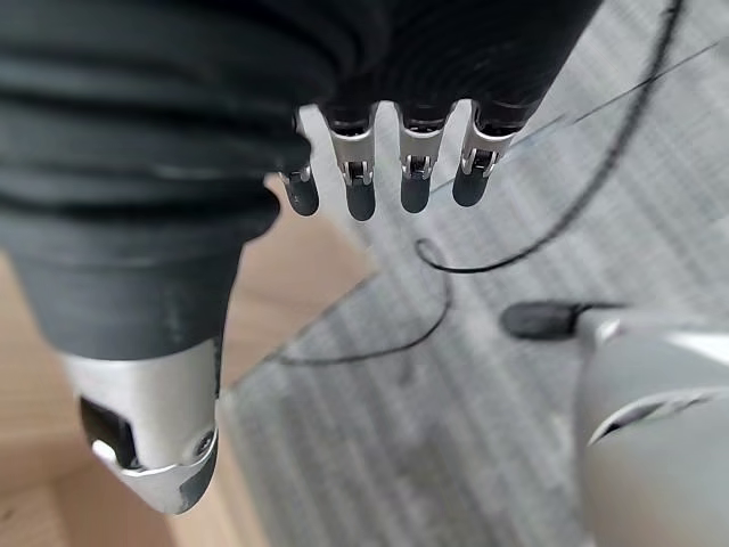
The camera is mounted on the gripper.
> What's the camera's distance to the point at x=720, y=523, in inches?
5.3 in
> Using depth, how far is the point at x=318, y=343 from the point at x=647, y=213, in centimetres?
57.5 cm
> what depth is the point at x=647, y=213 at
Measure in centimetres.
56.6 cm
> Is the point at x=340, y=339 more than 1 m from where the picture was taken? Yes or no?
no
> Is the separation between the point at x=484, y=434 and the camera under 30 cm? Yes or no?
no
